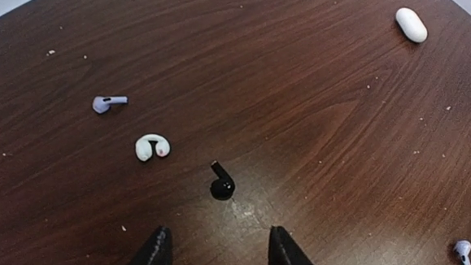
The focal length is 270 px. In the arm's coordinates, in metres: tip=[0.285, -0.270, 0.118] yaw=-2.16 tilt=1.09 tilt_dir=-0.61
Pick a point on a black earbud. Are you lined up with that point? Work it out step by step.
Black earbud: pixel (222, 187)
Spot straight below the gripper: (215, 260)
Offset right in the image ≈ 0.005 m
Offset up in the image ≈ 0.056 m
Image right, in the arm's axes = (cos(yaw), sin(yaw)) = (cos(-2.16), sin(-2.16)) = (-0.556, -0.831)
Image up, in the arm's axes = (-sin(yaw), cos(yaw)) = (0.831, -0.556)
Move = offset right · image right + offset up · image up = 0.005 · (-0.556, -0.831) + 0.056 · (0.831, -0.556) = (0.044, -0.035) m
New position = tip + move = (0.285, -0.270) + (0.044, -0.035) = (0.329, -0.305) m
Length of the move = √(0.044² + (-0.035)²) = 0.056 m
Lined up (within 0.02 m)? 0.056 ≥ 0.02, so no
